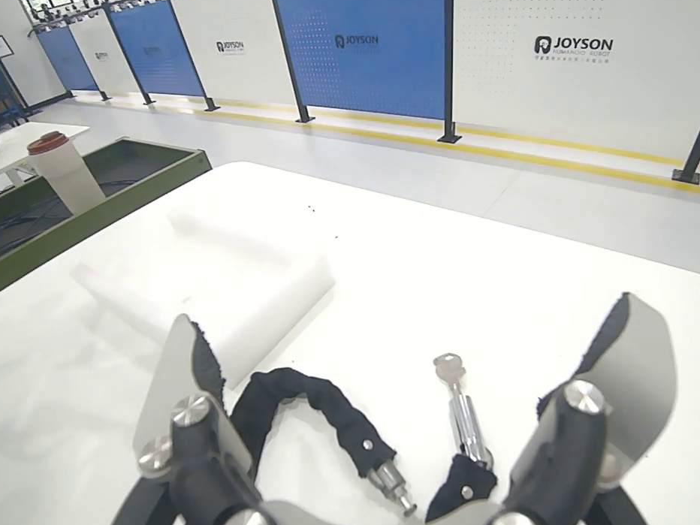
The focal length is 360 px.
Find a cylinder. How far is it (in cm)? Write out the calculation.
Position in the image: (55, 157)
Edges: (49, 183), (83, 161)
Apparent span = sqrt((83 - 49)**2 + (183 - 161)**2) = 40 px
Physical span ~ 7.4 cm
Distance from the camera = focal length * physical span / apparent span = 360 * 7.4 / 40 = 66.6 cm
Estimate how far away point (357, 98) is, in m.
2.765
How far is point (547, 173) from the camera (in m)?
2.143
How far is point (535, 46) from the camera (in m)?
1.981
